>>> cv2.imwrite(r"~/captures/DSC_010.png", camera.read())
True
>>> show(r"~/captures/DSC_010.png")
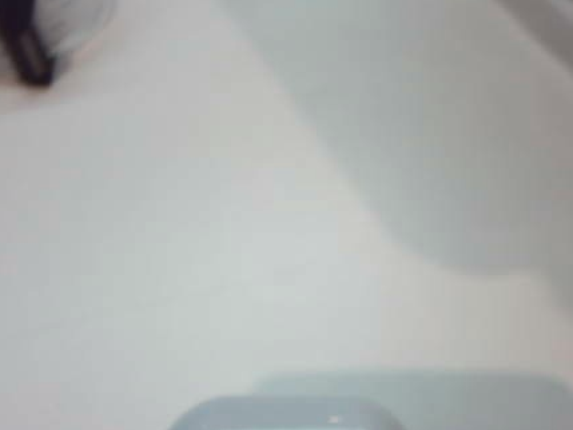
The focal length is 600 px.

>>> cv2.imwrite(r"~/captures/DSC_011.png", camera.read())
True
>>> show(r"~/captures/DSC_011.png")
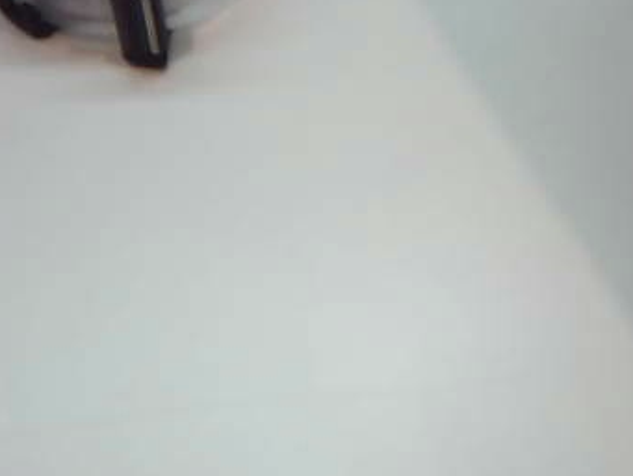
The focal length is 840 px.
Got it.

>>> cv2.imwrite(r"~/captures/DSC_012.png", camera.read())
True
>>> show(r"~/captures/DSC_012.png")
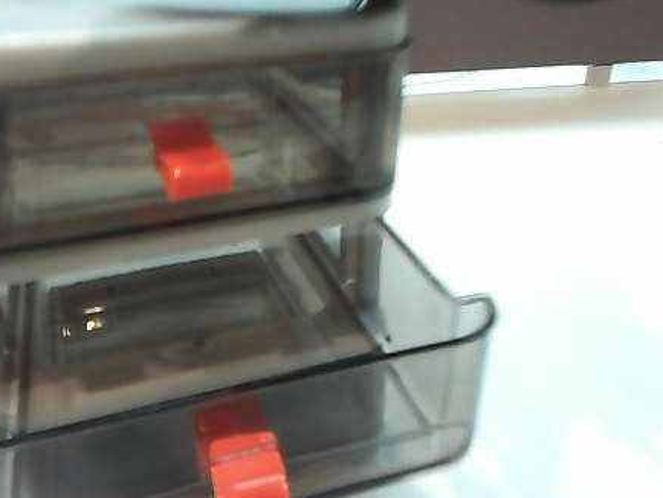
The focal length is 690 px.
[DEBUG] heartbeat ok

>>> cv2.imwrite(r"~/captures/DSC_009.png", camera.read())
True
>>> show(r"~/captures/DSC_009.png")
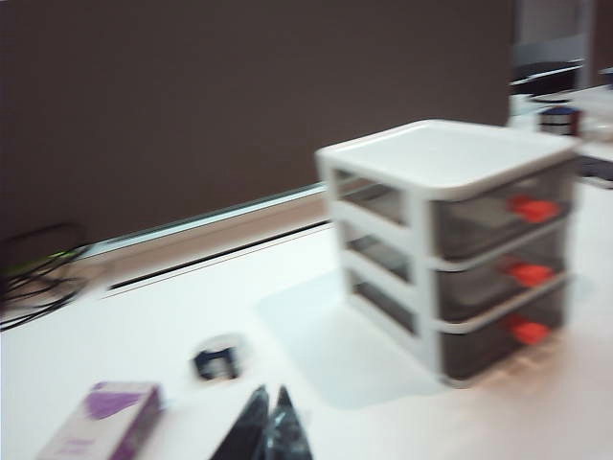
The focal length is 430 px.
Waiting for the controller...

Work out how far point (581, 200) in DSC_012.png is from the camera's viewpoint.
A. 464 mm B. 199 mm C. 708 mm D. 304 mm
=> A
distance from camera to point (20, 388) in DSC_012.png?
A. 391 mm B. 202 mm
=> B
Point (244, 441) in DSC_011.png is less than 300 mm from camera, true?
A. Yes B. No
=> A
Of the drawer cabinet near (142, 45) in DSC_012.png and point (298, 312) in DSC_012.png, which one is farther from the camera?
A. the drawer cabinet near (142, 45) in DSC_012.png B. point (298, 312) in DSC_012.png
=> B
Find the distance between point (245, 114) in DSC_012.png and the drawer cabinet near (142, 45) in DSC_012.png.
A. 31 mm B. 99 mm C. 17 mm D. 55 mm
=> A
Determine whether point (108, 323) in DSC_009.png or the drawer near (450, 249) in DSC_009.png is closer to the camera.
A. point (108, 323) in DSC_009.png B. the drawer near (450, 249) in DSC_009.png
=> B
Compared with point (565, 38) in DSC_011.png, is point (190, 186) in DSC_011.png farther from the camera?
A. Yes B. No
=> B
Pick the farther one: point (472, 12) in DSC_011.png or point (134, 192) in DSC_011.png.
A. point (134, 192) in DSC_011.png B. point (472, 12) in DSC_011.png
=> B
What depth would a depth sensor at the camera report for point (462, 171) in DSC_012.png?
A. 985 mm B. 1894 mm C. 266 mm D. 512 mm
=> D
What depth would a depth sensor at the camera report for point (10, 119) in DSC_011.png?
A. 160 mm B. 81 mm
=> A
